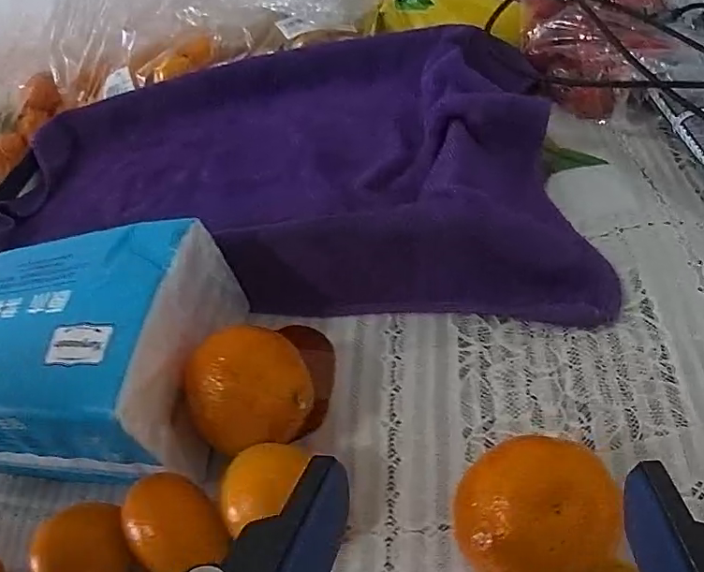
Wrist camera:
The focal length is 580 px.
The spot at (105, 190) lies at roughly 36.7 centimetres from the camera.
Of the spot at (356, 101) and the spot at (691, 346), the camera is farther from the spot at (356, 101).
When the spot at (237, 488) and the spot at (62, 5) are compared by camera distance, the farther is the spot at (62, 5).
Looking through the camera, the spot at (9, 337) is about 18.4 centimetres away.
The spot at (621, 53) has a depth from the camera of 27.7 centimetres.
